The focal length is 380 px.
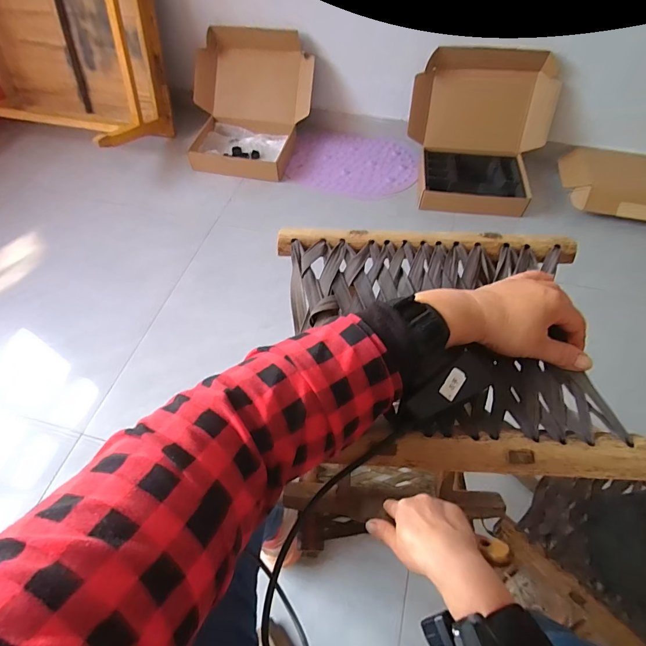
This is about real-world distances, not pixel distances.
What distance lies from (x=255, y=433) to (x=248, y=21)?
182.7 cm

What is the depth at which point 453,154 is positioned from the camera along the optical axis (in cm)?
149.1

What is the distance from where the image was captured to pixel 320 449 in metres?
0.25

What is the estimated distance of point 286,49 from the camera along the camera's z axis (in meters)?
1.46

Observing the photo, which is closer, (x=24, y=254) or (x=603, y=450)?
(x=603, y=450)

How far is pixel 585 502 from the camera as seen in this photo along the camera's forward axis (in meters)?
0.56

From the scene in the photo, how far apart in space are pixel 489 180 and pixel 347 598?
4.646 feet

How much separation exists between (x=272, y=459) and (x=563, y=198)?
5.597 ft

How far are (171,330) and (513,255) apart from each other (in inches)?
37.30

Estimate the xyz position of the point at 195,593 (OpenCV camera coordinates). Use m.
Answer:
(-0.058, 0.123, 0.174)

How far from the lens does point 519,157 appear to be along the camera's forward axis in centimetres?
146.2

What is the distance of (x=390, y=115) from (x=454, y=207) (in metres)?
0.53

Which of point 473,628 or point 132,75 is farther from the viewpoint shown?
point 132,75

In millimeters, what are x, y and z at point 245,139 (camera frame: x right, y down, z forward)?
(-321, -760, 1575)

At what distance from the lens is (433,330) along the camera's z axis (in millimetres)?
285

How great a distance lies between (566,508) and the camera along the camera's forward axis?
1.827 feet

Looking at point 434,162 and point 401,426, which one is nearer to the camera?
point 401,426

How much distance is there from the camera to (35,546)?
0.488 ft

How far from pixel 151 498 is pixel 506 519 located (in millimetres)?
532

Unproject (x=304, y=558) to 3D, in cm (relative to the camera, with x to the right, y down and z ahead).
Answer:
(-3.5, 45.5, 73.6)

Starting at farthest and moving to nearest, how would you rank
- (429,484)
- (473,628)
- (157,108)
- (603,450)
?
(157,108) → (429,484) → (473,628) → (603,450)

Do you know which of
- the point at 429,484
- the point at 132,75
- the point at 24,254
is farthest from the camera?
the point at 132,75

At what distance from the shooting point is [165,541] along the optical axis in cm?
17.0
